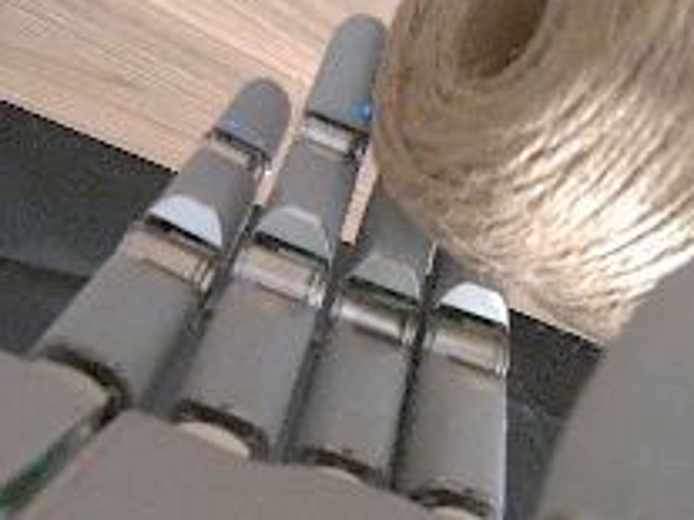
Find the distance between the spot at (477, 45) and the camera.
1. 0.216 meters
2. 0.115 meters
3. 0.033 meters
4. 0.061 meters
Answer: 2
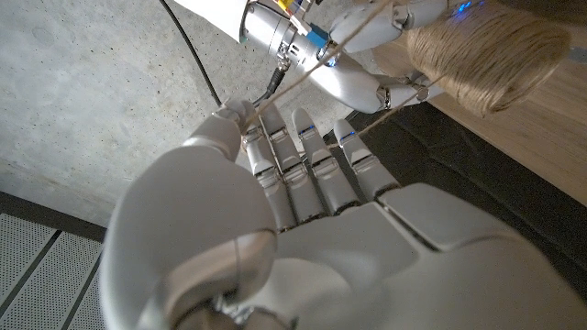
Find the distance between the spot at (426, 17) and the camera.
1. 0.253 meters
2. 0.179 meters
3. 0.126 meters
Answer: 2
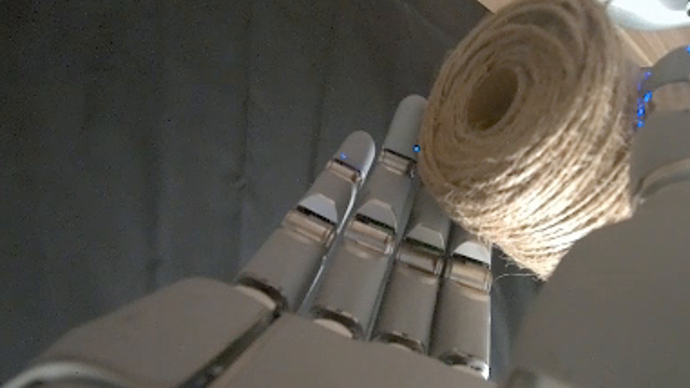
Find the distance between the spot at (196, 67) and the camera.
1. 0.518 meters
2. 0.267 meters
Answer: 1
